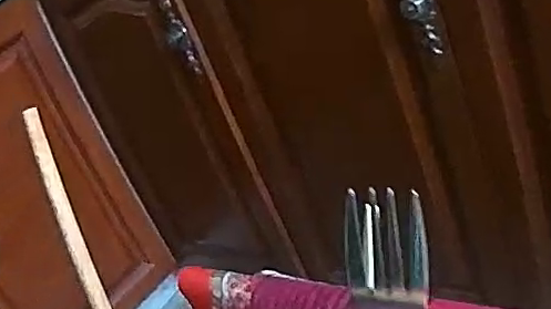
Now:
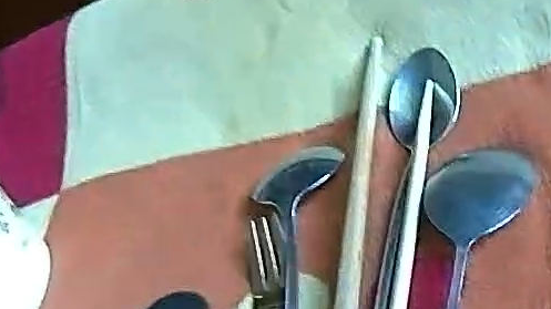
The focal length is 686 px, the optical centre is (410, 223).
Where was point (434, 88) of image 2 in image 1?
out of view
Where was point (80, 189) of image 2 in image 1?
out of view
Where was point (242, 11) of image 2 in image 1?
out of view
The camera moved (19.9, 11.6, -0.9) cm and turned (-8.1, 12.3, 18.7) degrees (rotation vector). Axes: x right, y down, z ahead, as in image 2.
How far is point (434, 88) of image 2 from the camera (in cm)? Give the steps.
Match in image 1: out of view, so can't triangulate
Estimated depth ~ 26.4 cm
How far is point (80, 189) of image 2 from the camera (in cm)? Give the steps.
Match in image 1: out of view, so can't triangulate
Estimated depth ~ 33.7 cm
